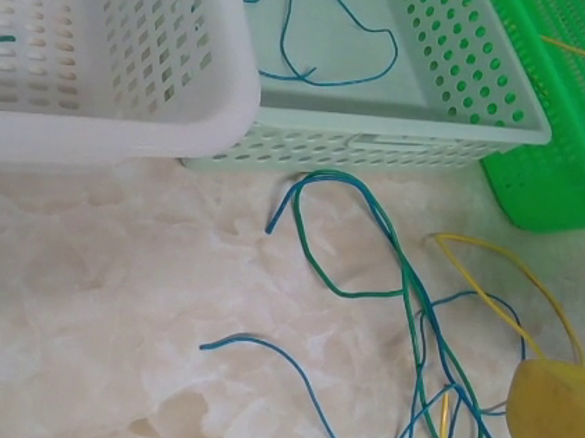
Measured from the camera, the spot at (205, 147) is 20cm away.
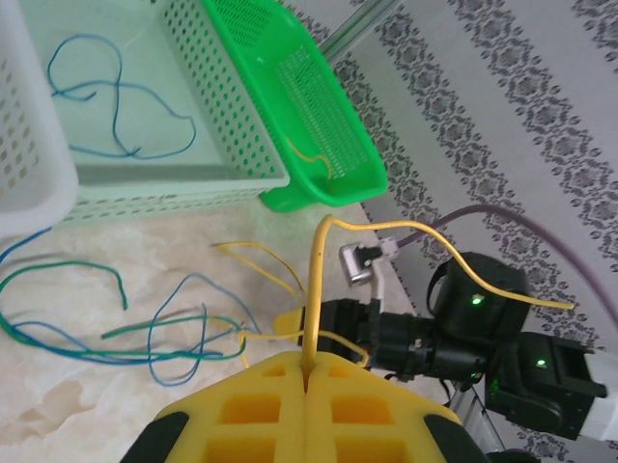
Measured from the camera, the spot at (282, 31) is 67cm away.
